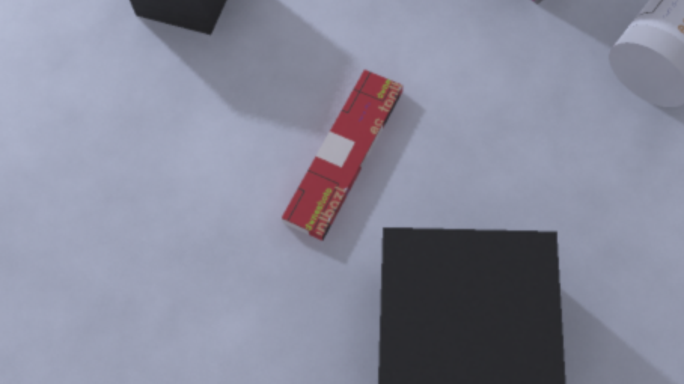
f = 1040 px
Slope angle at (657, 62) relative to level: 89 deg
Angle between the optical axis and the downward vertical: 24 deg
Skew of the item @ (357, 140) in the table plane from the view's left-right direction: 63 deg
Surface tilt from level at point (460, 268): 0 deg
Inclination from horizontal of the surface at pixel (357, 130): 0 deg
